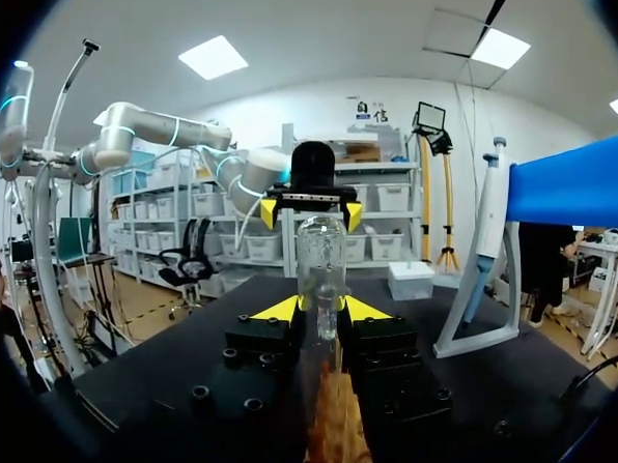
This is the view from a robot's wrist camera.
[INFO] depth to pixel (x=452, y=117): 1.91 m
[INFO] camera depth of pixel (x=248, y=253): 2.05 m
[INFO] pixel (x=348, y=50) distance from lens: 1.63 m
[INFO] pixel (x=481, y=149) camera distance: 1.86 m
[INFO] pixel (x=264, y=62) depth: 1.85 m
[INFO] estimated depth of pixel (x=460, y=275): 0.47 m
[INFO] pixel (x=457, y=192) range from camera: 1.98 m
